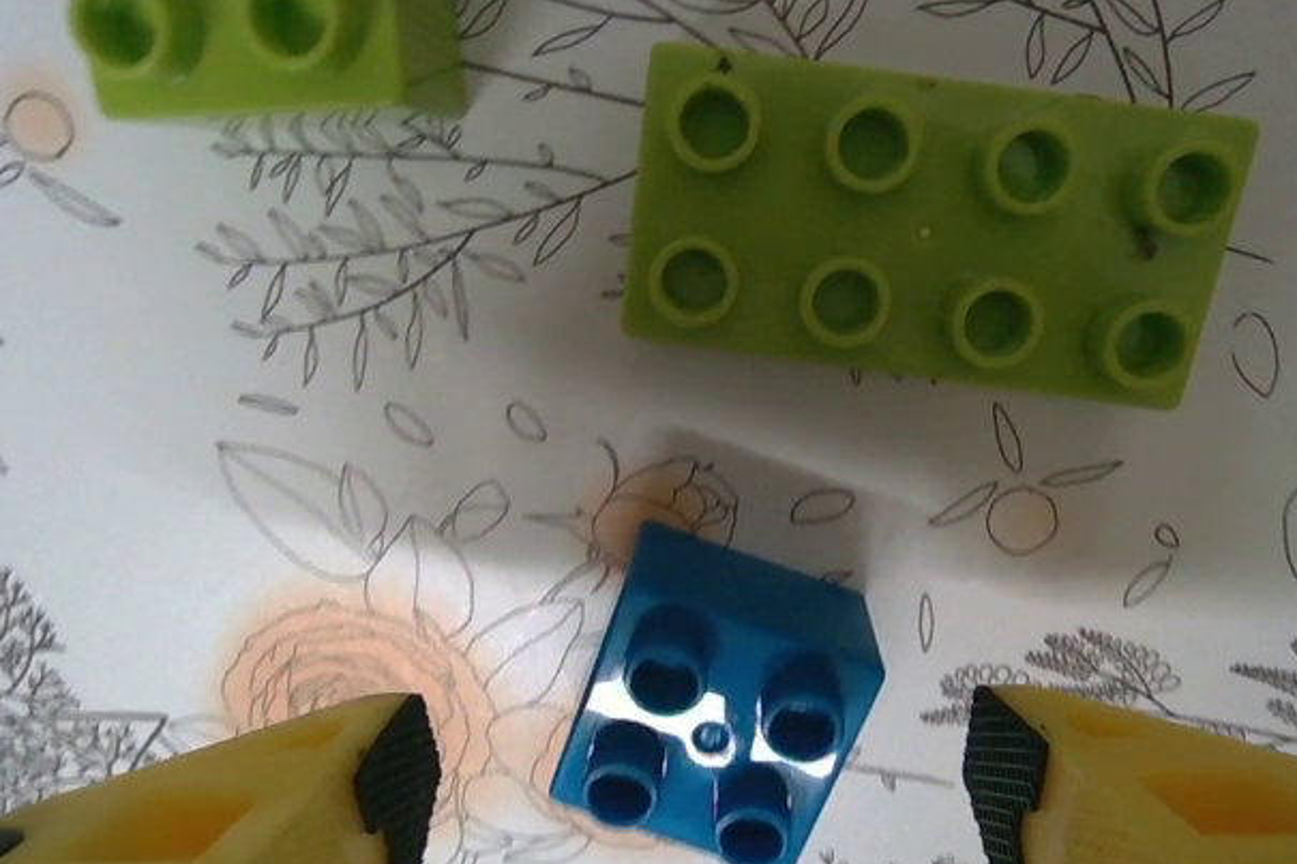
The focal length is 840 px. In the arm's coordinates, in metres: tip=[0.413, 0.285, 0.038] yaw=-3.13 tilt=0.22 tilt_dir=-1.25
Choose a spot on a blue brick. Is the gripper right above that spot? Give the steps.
Blue brick: at (719, 699)
Spot straight below the gripper: (703, 717)
Error right in the picture ≈ 0.002 m
Error up in the picture ≈ 0.002 m
Picture right, in the arm's axes = (cos(yaw), sin(yaw)) = (cos(-3.13), sin(-3.13)) = (-1.000, -0.012)
Picture up, in the arm's axes = (-sin(yaw), cos(yaw)) = (0.012, -1.000)
Move = error right × picture right + error up × picture up = 0.002 × (-1.000, -0.012) + 0.002 × (0.012, -1.000) = (-0.002, -0.002) m
Target = tip + move = (0.413, 0.285) + (-0.002, -0.002) = (0.411, 0.283) m
Length of the move = √((-0.002)² + (-0.002)²) = 0.003 m
Lined up (within 0.02 m)? 0.003 < 0.02, so yes
